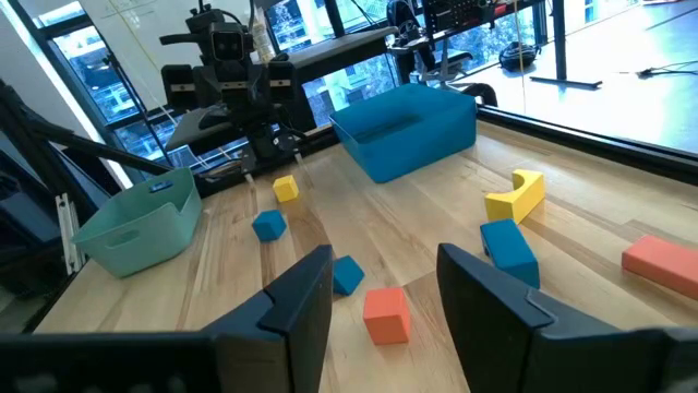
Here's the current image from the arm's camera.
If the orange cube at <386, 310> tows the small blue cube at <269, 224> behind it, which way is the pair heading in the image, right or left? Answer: right
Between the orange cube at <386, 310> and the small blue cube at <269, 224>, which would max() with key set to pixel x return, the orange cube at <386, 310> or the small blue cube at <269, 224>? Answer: the orange cube
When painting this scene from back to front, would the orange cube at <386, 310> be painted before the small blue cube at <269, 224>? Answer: no
